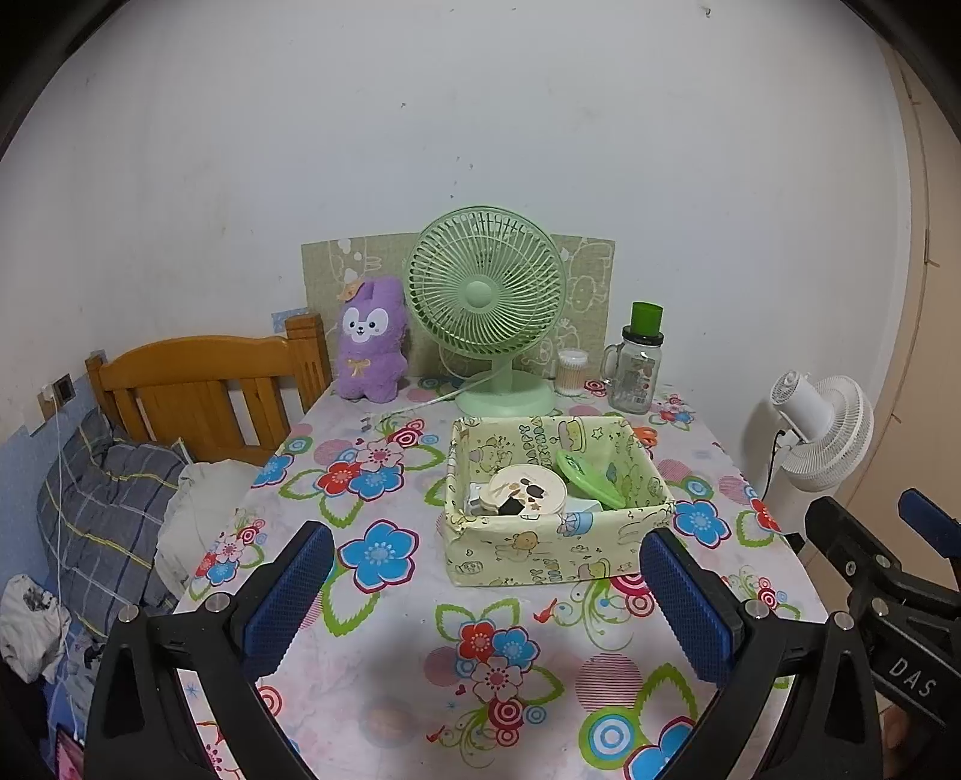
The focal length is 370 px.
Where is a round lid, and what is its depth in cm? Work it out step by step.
Pixel: (539, 488)
Opposite edges: (487, 484), (566, 494)
Span in the image = sqrt((566 - 487)^2 + (494 - 484)^2) = 80 px
True span: about 7.5 cm
Distance from the camera = focal length * true span / span in the image = 370 * 7.5 / 80 = 34.7 cm
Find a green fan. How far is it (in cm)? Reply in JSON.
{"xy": [485, 280], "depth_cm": 43.3}
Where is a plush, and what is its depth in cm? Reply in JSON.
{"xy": [372, 364], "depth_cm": 61.2}
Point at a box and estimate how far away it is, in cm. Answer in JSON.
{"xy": [582, 545], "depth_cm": 28.7}
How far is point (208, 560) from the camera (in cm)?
31.8
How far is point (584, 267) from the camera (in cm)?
62.5
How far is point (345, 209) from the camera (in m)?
0.57
